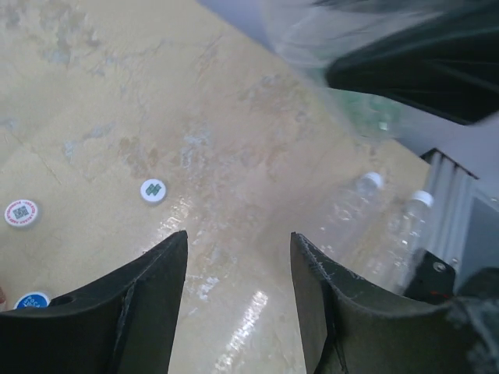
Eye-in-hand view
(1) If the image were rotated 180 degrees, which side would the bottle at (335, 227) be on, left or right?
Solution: Left
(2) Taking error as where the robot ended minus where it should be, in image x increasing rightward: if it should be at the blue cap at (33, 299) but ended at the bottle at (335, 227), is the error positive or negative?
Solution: Positive
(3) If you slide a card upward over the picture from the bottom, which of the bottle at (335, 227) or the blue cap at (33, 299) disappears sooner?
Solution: The blue cap
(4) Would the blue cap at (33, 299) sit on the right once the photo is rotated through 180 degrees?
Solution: Yes
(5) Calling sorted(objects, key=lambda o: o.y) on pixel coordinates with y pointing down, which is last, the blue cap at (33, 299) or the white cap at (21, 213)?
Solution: The blue cap
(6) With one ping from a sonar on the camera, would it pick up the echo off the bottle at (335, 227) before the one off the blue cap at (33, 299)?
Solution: No
